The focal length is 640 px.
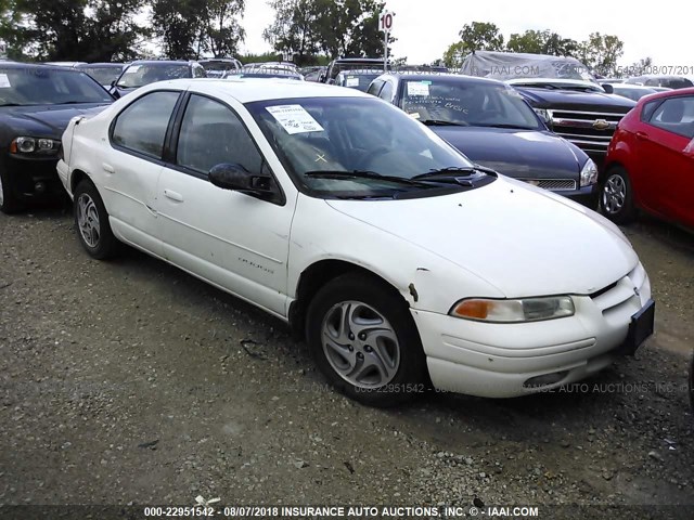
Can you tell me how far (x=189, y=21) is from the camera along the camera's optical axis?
164ft

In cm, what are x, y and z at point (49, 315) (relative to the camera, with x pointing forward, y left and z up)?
(419, 194, -36)

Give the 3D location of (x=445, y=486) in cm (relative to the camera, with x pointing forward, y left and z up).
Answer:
(265, -41, -94)

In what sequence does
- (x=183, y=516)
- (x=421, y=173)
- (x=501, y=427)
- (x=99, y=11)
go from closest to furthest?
1. (x=183, y=516)
2. (x=501, y=427)
3. (x=421, y=173)
4. (x=99, y=11)

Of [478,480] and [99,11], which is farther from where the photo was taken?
[99,11]

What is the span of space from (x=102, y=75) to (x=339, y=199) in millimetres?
13697

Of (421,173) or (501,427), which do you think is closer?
(501,427)

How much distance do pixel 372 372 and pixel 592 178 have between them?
3702 mm

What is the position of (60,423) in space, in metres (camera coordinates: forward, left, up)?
(3.04, 1.36, -0.77)

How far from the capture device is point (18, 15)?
127 ft

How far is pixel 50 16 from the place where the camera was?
3988cm

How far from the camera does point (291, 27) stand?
6012 centimetres

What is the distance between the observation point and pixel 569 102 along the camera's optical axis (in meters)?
9.26

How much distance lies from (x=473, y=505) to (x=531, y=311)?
841mm

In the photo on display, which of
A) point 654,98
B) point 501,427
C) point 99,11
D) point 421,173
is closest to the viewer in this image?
point 501,427

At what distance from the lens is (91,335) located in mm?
3926

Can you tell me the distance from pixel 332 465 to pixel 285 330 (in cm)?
139

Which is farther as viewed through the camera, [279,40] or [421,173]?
[279,40]

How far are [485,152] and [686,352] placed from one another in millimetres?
2614

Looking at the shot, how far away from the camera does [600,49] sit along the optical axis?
56719mm

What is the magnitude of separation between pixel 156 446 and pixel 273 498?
0.65m

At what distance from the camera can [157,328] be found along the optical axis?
4039 mm

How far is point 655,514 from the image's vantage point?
2.51 m
